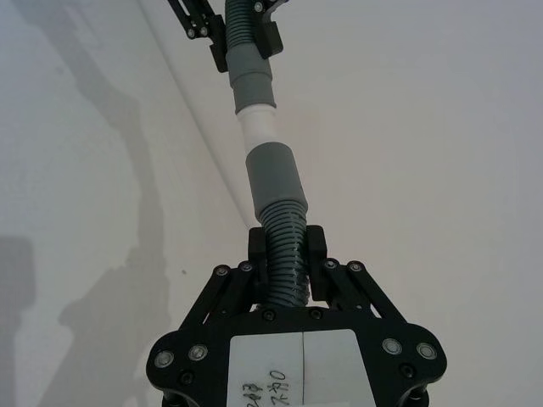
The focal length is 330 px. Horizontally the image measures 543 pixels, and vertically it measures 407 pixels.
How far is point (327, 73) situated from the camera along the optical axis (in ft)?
1.47

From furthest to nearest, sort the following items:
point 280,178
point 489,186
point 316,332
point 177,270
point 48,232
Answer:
point 489,186 → point 177,270 → point 48,232 → point 280,178 → point 316,332

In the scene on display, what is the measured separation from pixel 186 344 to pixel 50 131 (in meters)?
0.25

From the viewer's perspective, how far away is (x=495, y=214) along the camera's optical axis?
383 millimetres

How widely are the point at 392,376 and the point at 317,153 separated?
14.99 inches

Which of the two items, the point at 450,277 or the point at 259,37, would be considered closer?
the point at 259,37

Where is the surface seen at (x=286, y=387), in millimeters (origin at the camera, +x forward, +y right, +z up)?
(97, 4, -54)

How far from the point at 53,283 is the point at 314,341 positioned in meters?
0.20

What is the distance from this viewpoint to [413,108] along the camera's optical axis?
406mm

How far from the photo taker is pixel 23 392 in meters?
0.19

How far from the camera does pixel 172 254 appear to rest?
0.31 metres

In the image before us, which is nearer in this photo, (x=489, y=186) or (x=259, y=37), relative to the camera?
(x=259, y=37)

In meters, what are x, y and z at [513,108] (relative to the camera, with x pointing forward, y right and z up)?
(0.386, 0.281, 0.111)

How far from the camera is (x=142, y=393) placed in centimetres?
23.2

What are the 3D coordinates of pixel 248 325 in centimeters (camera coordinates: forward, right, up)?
(11.8, -0.9, -4.3)

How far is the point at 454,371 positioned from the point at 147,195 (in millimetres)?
413

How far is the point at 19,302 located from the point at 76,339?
0.04m

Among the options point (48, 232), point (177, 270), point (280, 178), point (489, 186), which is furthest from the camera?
point (489, 186)

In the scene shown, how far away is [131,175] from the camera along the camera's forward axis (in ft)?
1.04

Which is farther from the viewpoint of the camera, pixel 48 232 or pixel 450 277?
pixel 450 277

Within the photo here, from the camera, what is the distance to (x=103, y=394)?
0.701 feet

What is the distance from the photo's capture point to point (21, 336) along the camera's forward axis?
196 millimetres

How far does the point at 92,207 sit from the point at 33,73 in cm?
13.1
